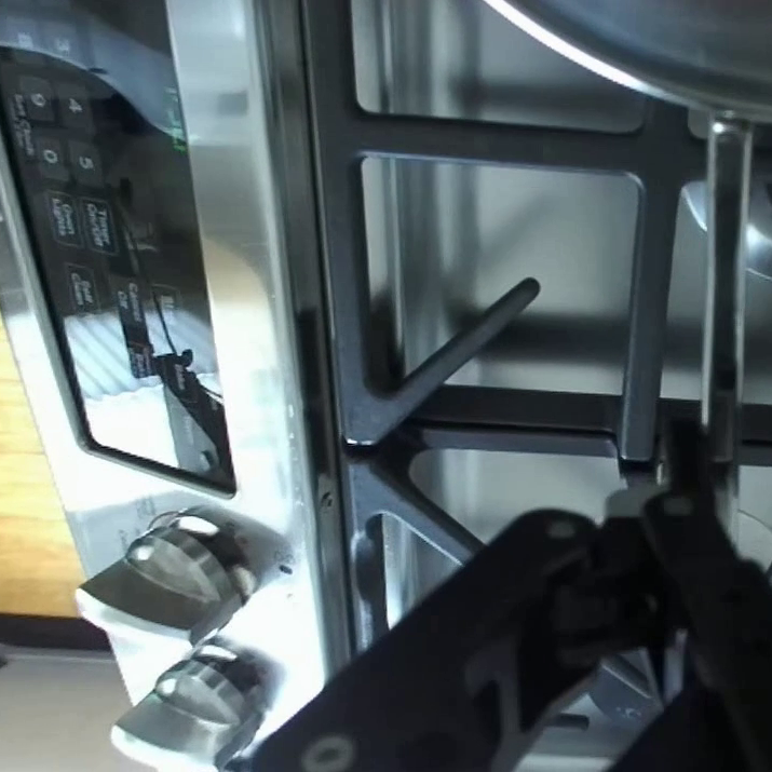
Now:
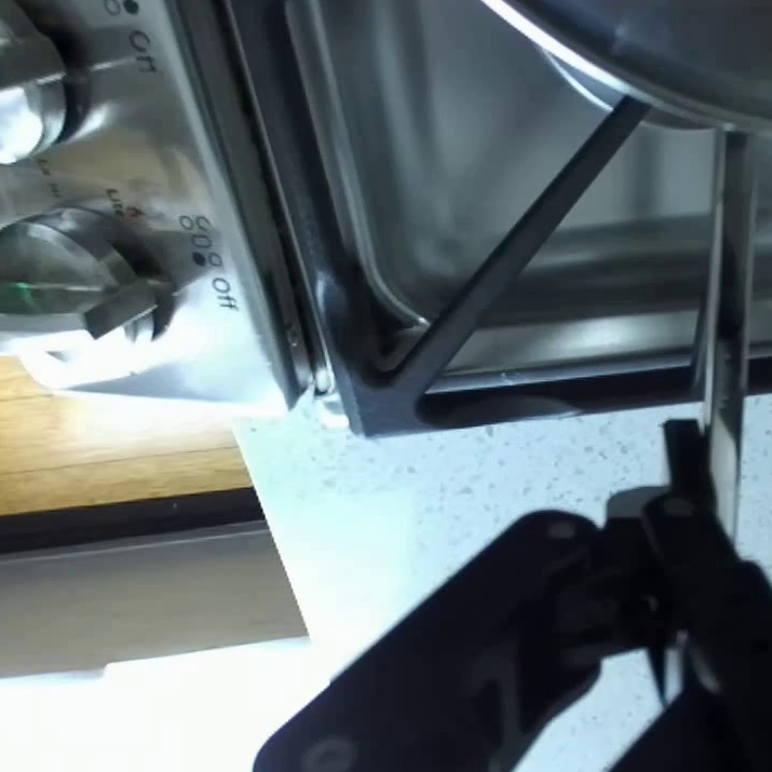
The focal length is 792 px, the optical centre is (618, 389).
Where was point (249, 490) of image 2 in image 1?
hidden
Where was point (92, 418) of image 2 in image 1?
hidden
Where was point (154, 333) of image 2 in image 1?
out of view
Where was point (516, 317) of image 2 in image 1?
out of view
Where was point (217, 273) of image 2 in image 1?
out of view
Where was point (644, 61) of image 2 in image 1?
moved
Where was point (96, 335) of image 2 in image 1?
out of view
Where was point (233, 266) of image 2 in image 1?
out of view
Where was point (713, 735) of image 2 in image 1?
on the gripper
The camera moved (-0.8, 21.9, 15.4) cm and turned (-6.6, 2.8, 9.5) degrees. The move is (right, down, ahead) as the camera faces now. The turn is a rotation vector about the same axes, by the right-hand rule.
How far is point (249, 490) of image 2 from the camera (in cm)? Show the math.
In image 1: hidden, so can't triangulate
Depth by eye ~ 142.1 cm
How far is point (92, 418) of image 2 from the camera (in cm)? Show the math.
In image 1: hidden, so can't triangulate
Depth by eye ~ 130.1 cm
